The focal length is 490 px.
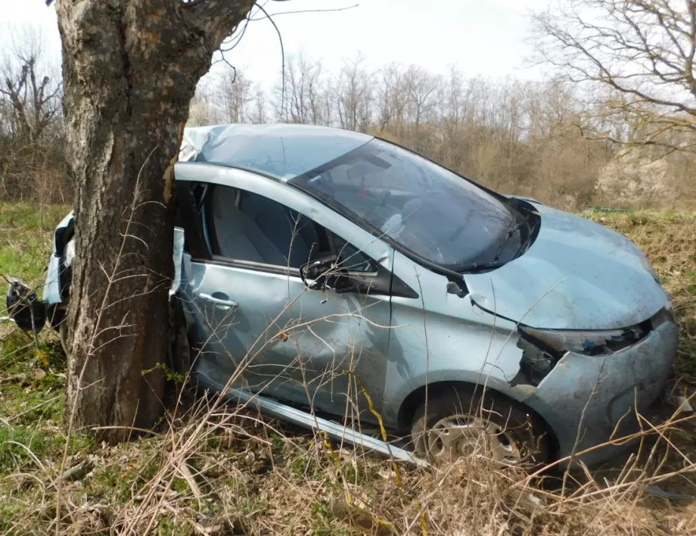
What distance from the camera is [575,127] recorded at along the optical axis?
44.7 feet

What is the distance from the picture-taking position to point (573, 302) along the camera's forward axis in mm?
2270

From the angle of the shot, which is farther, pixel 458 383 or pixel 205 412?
pixel 205 412

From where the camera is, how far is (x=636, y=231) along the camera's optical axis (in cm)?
611

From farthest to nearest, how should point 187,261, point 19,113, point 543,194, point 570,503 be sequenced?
point 543,194 > point 19,113 > point 187,261 > point 570,503

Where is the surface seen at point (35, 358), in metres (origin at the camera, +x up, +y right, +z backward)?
(-0.69, -2.40, -3.74)

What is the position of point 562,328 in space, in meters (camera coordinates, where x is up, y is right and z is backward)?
(-0.27, 0.96, -2.17)

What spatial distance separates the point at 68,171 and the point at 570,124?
13851 mm

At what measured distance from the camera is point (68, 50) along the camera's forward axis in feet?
7.88

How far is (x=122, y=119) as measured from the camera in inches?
95.6

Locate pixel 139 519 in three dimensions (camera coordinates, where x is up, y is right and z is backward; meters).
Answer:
(-1.02, -0.85, -1.98)

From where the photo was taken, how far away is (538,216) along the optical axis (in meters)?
3.30

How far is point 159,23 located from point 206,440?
2090mm

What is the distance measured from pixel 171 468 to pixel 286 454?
1.97 feet

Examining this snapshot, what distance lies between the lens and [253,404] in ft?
9.13

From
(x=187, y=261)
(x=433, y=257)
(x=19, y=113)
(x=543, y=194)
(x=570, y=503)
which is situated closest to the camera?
(x=570, y=503)

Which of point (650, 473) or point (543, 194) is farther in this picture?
point (543, 194)

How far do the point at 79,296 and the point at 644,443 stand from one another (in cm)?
322

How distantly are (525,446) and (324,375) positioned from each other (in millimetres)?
1028

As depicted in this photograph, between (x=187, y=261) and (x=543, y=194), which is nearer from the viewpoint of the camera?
(x=187, y=261)

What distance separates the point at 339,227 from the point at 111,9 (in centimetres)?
149

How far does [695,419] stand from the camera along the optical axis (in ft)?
9.32

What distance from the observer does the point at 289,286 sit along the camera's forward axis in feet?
8.43
